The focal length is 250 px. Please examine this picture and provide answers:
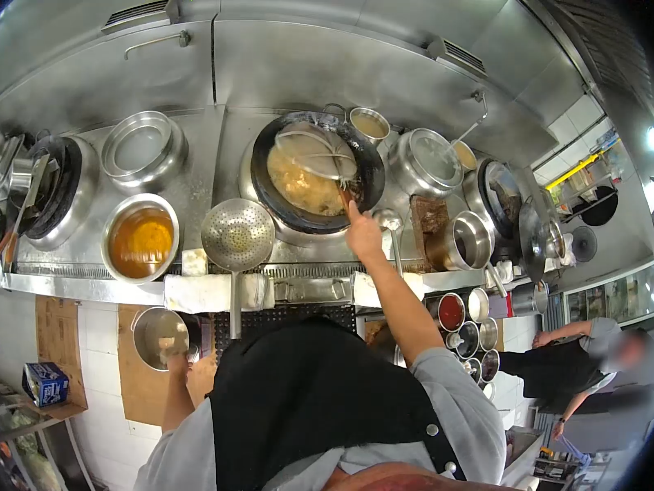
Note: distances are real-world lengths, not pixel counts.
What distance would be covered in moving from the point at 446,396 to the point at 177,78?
1.552 meters

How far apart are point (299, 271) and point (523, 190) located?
1927mm

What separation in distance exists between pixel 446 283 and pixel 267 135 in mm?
948

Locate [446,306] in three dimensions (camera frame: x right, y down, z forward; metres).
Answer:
(0.487, 0.244, 0.918)

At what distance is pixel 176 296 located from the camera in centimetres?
67.0

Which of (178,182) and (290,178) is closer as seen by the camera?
(290,178)

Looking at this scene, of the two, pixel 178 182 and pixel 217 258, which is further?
pixel 178 182

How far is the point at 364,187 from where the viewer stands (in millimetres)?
864

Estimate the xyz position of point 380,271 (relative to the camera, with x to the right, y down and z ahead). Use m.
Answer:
(0.122, 0.059, 0.561)

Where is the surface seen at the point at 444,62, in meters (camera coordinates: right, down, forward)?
(0.521, -0.780, 0.785)

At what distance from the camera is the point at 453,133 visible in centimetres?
115.0

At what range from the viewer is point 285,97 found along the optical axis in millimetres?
1042

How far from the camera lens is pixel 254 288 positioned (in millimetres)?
739

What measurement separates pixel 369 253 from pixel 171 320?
0.916 m

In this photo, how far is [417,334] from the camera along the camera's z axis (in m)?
0.479

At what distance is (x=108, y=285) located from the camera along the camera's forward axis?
2.095 ft

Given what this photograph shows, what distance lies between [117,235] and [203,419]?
0.767 metres

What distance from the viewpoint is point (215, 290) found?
707mm

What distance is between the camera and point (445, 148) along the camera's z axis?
1.110 metres

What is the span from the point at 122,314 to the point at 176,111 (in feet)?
4.429
